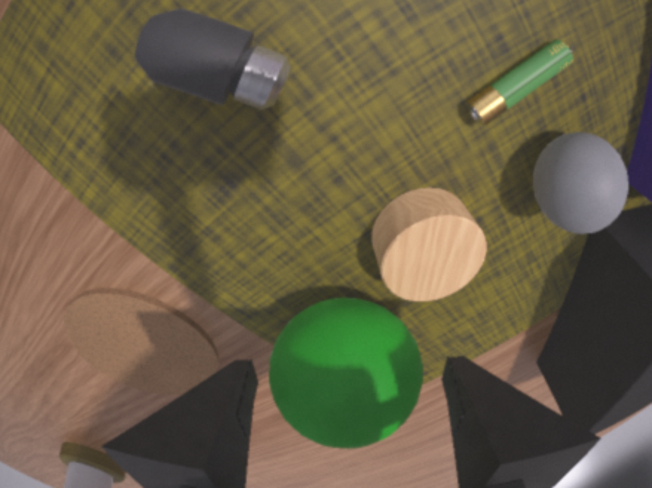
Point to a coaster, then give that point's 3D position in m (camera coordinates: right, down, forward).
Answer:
(140, 340), at (-0.103, 0.053, 0.171)

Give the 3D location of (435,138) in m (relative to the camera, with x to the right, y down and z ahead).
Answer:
(0.039, -0.038, 0.119)

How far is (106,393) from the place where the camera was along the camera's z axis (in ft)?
0.711

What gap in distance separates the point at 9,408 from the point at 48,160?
1.169 ft

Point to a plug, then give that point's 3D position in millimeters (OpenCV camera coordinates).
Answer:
(210, 60), at (-30, -46, 78)

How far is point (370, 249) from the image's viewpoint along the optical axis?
14.9cm

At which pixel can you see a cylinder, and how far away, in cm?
(426, 245), 12.2 cm

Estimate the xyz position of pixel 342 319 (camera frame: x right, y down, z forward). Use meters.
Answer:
(0.006, 0.028, 0.129)

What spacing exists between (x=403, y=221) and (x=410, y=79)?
49 mm

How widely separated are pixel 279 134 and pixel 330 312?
0.068 m

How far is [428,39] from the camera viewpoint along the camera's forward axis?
9.7cm

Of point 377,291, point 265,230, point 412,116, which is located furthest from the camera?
point 377,291

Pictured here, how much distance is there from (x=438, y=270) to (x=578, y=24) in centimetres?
11.3

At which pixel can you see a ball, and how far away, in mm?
(345, 373), 116 mm

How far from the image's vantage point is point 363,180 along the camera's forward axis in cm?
12.8

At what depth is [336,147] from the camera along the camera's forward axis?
0.120 meters

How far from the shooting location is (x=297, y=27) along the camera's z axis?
3.69 inches

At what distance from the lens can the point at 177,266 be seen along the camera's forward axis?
0.147 metres

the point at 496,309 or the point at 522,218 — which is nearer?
the point at 522,218

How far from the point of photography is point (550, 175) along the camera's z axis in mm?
105

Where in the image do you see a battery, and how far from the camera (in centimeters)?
(519, 82), 9.7 centimeters
